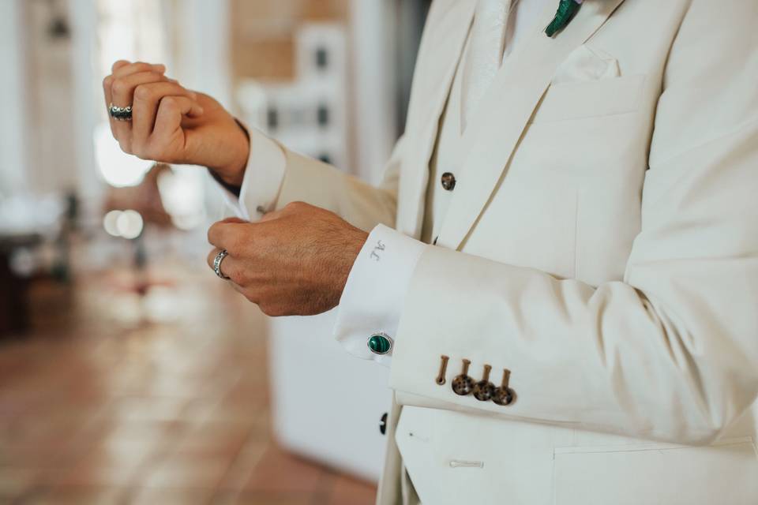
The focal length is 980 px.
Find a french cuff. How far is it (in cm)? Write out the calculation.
Pixel: (377, 293)
Edge pixels: (358, 357), (394, 230)
Size in pixels = √((394 - 358)² + (357 - 230)²) = 132 px
True size ≈ 10.2 cm
Distance = focal length × true size / size in pixels = 980 × 10.2 / 132 = 75.7 cm
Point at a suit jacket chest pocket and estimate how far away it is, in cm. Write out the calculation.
Pixel: (590, 99)
Edge pixels: (536, 109), (642, 88)
Size in pixels = √((642 - 536)² + (109 - 88)²) = 108 px
True size ≈ 8.5 cm
Distance = focal length × true size / size in pixels = 980 × 8.5 / 108 = 77.1 cm
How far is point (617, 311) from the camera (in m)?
0.700
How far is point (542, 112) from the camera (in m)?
0.801
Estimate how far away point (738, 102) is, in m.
0.693
